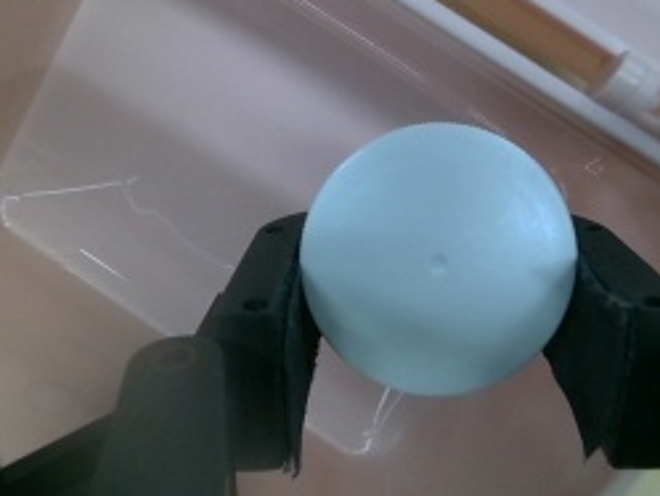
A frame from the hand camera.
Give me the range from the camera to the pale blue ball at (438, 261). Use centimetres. 8 centimeters
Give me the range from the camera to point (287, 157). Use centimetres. 23 centimeters
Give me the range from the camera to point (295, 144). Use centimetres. 23 centimeters
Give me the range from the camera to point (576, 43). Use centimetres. 9 centimeters
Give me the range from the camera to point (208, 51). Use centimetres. 22 centimeters
